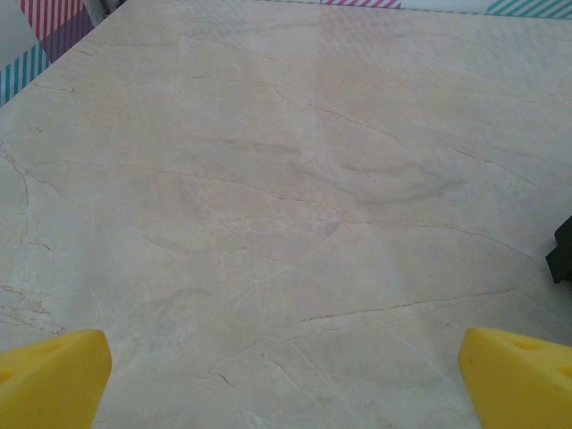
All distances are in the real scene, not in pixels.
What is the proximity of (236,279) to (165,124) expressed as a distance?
5.24 inches

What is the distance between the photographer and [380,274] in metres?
0.167

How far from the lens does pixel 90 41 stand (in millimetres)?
322

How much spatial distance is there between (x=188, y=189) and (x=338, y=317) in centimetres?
11.1

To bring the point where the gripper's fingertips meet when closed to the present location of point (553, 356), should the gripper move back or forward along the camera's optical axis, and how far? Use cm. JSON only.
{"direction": "back", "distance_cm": 2.1}

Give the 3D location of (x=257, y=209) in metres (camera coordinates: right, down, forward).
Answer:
(-0.013, -0.003, 0.194)

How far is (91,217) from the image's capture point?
0.193m

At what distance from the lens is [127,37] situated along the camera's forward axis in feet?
1.066

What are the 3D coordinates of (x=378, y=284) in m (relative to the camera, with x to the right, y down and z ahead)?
(0.046, 0.032, 0.164)

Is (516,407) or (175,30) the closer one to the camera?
(516,407)

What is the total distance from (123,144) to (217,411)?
175mm

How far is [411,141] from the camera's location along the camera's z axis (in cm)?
22.6

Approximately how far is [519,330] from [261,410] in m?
0.114

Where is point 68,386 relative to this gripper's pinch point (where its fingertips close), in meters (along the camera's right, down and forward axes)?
(-0.048, 0.003, -0.016)

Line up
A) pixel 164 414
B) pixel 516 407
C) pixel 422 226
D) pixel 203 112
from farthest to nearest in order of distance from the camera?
1. pixel 203 112
2. pixel 422 226
3. pixel 164 414
4. pixel 516 407

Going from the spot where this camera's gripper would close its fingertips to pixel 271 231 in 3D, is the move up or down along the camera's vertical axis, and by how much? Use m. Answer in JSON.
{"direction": "up", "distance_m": 0.027}

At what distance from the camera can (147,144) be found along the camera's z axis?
0.755 ft

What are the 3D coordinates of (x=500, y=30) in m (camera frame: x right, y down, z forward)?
(0.202, -0.170, 0.320)

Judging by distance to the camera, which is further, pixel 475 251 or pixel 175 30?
pixel 175 30

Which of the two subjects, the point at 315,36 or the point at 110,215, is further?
the point at 315,36

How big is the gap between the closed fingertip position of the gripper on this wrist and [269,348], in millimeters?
58

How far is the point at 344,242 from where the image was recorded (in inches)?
7.06

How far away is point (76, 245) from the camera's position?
181mm

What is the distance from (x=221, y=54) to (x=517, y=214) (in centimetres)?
25.5

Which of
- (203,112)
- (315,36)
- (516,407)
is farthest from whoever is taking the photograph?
(315,36)

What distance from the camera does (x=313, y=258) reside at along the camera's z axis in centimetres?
17.4

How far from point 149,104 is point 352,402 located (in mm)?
234
